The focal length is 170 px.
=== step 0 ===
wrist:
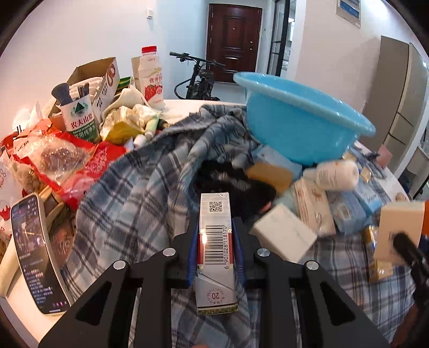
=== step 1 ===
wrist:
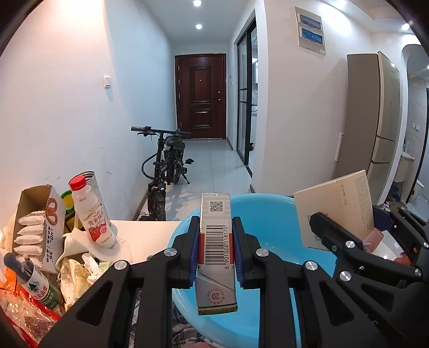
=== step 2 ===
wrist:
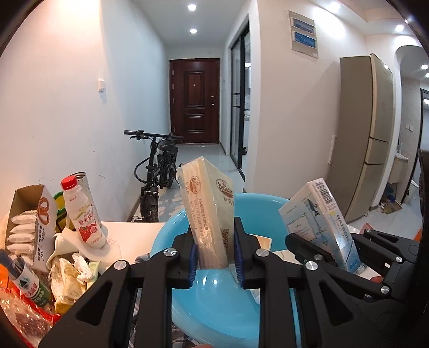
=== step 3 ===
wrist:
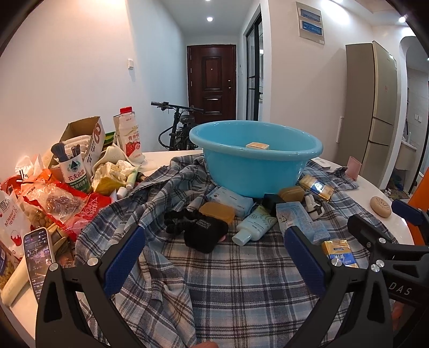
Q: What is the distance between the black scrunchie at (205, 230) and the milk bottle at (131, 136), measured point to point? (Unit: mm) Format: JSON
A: {"estimate_mm": 383}
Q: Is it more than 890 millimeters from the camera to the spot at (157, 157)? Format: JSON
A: {"estimate": false}
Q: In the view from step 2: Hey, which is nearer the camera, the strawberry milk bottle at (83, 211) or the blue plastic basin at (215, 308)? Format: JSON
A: {"estimate": "blue plastic basin"}
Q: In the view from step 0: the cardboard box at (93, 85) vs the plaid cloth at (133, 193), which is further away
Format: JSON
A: {"estimate": "cardboard box"}
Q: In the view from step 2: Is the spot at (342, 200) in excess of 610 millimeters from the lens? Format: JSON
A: {"estimate": true}
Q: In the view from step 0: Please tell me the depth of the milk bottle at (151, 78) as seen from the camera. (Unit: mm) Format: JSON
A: {"estimate_mm": 336}
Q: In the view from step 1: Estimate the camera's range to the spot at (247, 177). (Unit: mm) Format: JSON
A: {"estimate_mm": 2237}
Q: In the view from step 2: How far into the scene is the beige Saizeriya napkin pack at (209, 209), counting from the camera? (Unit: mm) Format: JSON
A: {"estimate_mm": 93}
